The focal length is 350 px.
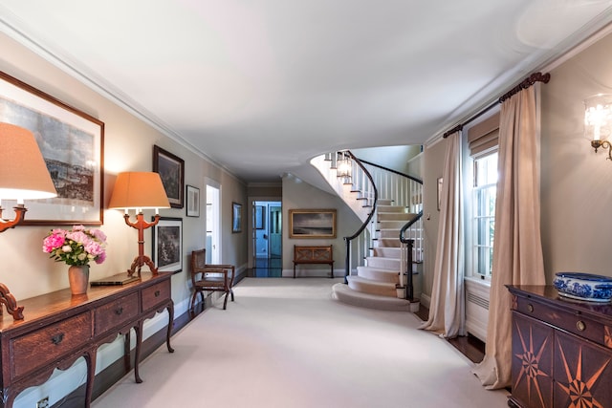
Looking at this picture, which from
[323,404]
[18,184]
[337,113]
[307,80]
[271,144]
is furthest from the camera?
[271,144]

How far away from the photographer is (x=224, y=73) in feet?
9.05

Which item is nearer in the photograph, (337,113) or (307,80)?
(307,80)

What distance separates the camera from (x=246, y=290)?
6.77 meters

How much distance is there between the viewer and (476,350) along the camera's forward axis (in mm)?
3484

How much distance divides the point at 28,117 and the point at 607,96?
138 inches

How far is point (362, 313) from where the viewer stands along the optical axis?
500cm

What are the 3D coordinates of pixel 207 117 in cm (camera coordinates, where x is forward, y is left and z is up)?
(395, 113, 100)

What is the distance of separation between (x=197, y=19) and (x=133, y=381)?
2773 millimetres

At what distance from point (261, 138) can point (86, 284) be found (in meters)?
3.11

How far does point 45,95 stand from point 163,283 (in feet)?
5.92

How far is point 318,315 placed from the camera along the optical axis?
493 centimetres

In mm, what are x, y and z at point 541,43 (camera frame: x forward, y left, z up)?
(2328, -1589, 1083)

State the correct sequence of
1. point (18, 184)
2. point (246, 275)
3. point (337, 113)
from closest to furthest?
point (18, 184)
point (337, 113)
point (246, 275)

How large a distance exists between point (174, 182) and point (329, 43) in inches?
125

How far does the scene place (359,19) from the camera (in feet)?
6.64

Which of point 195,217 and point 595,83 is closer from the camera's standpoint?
point 595,83

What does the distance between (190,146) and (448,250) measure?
3.94 meters

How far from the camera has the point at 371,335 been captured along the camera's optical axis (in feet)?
13.2

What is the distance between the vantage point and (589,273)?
2.19 metres

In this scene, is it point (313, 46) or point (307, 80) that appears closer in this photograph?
point (313, 46)

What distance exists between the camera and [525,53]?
2.46 meters

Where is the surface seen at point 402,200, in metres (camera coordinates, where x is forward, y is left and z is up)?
(7.59, -2.11, 0.08)
